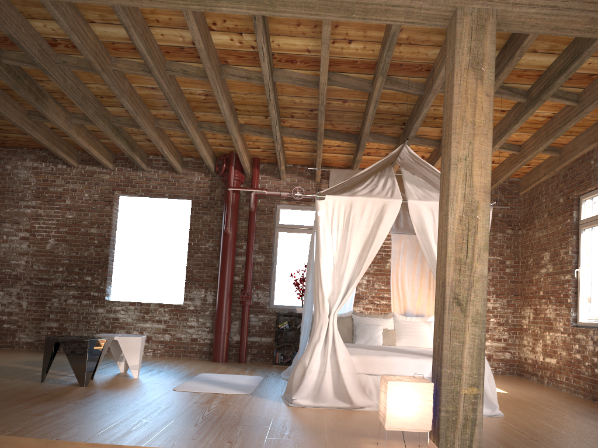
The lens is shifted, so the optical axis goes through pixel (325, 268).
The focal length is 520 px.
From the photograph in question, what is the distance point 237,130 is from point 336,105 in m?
1.47

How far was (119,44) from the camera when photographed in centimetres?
532

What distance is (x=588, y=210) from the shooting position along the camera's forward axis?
686cm

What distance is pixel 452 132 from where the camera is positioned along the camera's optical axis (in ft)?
11.7

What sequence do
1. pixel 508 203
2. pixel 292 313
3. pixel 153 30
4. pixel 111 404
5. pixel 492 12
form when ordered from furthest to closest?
pixel 508 203, pixel 292 313, pixel 153 30, pixel 111 404, pixel 492 12

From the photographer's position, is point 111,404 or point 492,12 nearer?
point 492,12

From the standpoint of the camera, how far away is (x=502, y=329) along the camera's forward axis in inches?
342

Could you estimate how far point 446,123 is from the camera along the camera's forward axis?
3.72 m

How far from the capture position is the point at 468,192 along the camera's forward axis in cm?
352

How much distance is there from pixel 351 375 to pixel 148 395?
2006 millimetres

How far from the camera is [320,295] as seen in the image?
512cm

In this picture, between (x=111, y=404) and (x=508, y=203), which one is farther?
(x=508, y=203)

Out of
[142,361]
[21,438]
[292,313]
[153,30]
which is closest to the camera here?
[21,438]

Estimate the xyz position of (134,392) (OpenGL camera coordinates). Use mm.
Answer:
(-1902, -1249, -5169)

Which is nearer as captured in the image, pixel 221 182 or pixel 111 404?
pixel 111 404

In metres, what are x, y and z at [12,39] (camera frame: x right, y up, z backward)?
(-2.95, 2.16, -4.85)

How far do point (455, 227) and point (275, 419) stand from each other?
2166 mm

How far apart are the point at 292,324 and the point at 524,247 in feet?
13.5

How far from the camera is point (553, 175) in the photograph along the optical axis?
25.4 feet

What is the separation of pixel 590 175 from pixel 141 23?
18.4 ft

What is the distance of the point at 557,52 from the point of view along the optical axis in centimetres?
503

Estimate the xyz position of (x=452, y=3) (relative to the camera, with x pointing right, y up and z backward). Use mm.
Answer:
(888, 1859, -3614)

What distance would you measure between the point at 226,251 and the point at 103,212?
225cm
